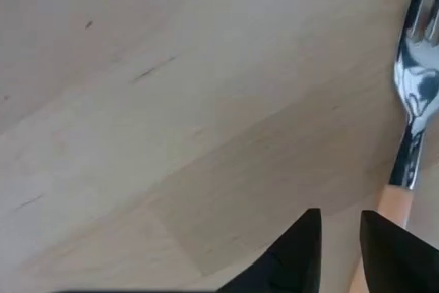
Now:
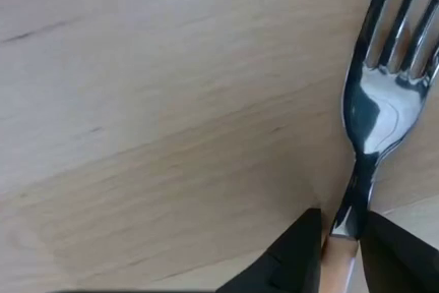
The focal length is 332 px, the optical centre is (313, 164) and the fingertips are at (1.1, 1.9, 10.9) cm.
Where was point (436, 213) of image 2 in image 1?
out of view
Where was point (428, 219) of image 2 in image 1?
out of view
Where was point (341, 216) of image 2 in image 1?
[396, 170]
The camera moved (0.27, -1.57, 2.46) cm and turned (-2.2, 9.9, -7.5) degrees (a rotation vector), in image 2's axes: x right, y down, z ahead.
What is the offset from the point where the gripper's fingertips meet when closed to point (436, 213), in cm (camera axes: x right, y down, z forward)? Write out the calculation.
Match in image 1: out of view, so can't triangulate
Estimated depth ≈ 9.9 cm
Right of the camera = (x − centre x) × depth / focal length = (436 − 313) × 9.9 / 332 = 3.7 cm
Down from the camera = (y − centre y) × depth / focal length = (213 − 164) × 9.9 / 332 = 1.5 cm
Offset = (right, down, depth) − fingertips = (3.7, 1.5, 9.9) − (1.1, 1.9, 10.9) = (2.6, -0.4, -1.0) cm
Between the fingers? maybe
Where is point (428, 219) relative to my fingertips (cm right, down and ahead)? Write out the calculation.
Match in image 1: out of view, so can't triangulate
Estimated depth ≈ 10.0 cm
Right of the camera = (x − centre x) × depth / focal length = (428 − 313) × 10.0 / 332 = 3.5 cm
Down from the camera = (y − centre y) × depth / focal length = (219 − 164) × 10.0 / 332 = 1.7 cm
Offset = (right, down, depth) − fingertips = (3.5, 1.7, 10.0) − (1.1, 1.9, 10.9) = (2.4, -0.2, -0.9) cm
Between the fingers? maybe
